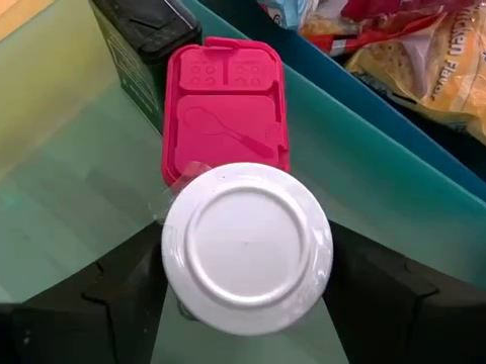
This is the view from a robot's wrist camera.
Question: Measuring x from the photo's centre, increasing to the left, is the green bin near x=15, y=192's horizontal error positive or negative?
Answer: positive

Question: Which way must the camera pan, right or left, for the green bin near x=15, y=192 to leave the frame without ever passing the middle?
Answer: right

